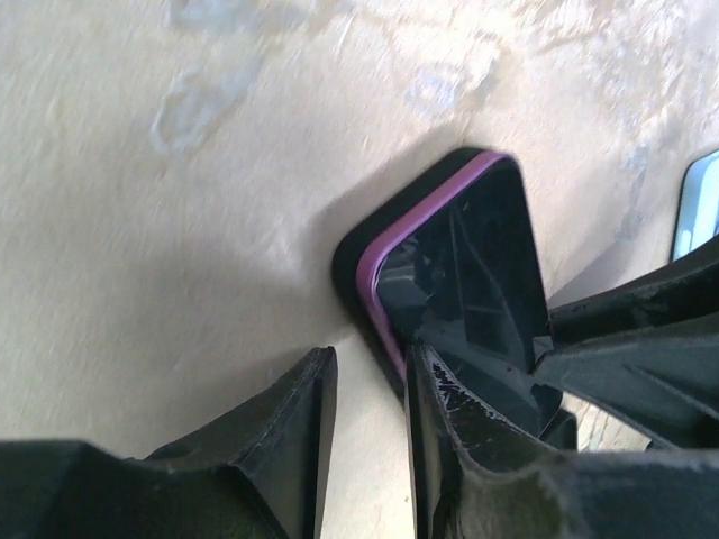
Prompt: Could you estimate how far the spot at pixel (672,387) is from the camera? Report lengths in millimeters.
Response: The distance from the camera to the spot at pixel (672,387) comes out to 181mm.

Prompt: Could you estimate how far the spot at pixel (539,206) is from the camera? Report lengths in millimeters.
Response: The distance from the camera to the spot at pixel (539,206) comes out to 207mm.

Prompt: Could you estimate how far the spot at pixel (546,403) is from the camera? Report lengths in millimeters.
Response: The distance from the camera to the spot at pixel (546,403) comes out to 219mm.

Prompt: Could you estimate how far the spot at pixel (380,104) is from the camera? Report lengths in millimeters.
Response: The distance from the camera to the spot at pixel (380,104) comes out to 144mm.

